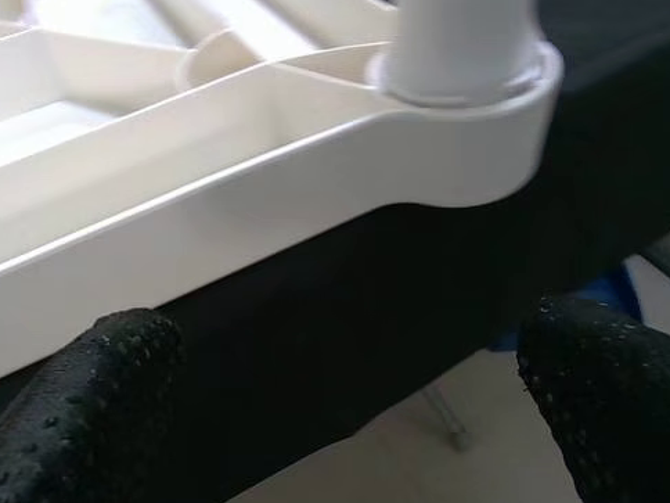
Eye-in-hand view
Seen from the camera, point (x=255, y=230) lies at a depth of 0.16 m.
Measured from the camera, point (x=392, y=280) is 0.19 m away.
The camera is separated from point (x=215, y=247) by 0.16 m.
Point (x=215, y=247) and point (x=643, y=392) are 0.12 m apart.
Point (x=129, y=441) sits 0.07 m from the camera.
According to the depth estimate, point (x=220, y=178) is 0.15 m from the camera.
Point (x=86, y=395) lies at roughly 0.07 m from the camera.
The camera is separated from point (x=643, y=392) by 0.07 m.
